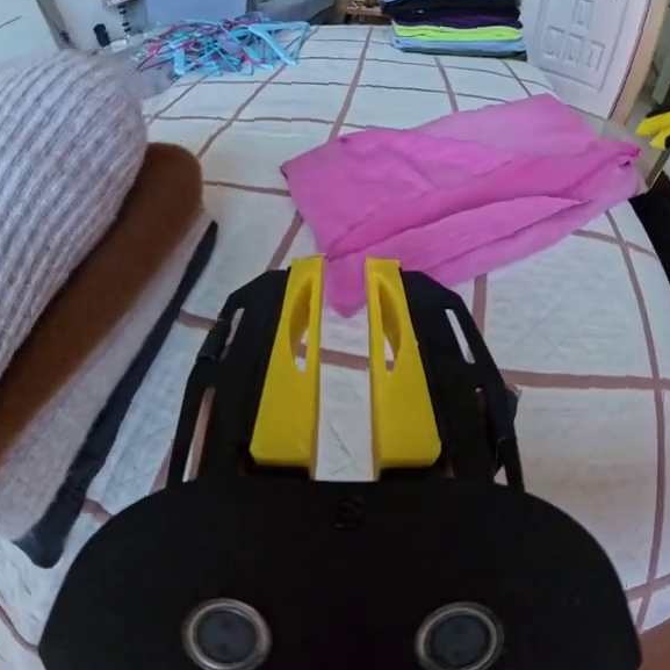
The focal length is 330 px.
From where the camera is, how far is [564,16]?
46.18 inches

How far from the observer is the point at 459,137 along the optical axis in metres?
0.40

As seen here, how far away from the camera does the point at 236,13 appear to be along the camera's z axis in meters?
1.23

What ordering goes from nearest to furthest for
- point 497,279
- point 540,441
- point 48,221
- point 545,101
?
point 48,221, point 540,441, point 497,279, point 545,101

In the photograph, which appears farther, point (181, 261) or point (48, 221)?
point (181, 261)

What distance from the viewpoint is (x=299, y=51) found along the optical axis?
67.8cm

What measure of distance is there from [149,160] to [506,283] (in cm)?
35.7

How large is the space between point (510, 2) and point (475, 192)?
0.79m

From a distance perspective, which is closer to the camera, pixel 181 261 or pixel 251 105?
pixel 181 261

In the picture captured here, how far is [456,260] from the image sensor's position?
308mm

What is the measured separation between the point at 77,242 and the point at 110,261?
3.7cm

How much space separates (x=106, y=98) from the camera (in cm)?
13.3

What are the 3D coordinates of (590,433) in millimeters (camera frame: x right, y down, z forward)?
(213, 95, 225)

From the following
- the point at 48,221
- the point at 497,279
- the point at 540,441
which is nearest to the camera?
the point at 48,221

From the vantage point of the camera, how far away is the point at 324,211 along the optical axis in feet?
1.05

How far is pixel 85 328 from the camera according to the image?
0.18m

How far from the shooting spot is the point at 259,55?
24.92 inches

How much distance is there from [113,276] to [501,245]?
361 mm

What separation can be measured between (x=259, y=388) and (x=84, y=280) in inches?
7.40

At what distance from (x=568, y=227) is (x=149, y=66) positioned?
1023 mm

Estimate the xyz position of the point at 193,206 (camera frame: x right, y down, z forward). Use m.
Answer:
(-0.131, -0.113, 0.265)

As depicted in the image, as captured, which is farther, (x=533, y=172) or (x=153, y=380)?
(x=533, y=172)

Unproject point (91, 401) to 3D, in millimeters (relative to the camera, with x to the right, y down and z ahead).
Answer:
(-181, 59, 207)
